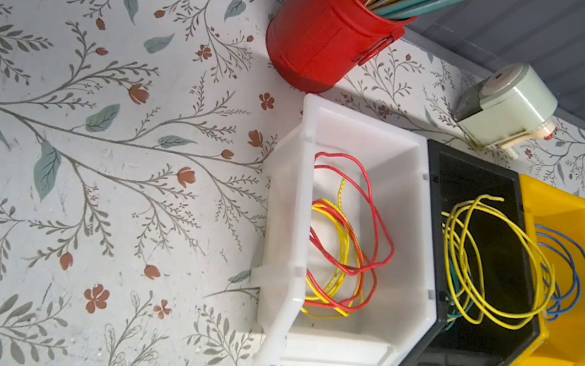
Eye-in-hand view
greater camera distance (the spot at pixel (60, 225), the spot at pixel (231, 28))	The spot at pixel (231, 28)
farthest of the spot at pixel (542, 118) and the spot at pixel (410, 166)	The spot at pixel (542, 118)
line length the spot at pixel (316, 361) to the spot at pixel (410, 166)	0.166m
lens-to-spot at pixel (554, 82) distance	0.612m
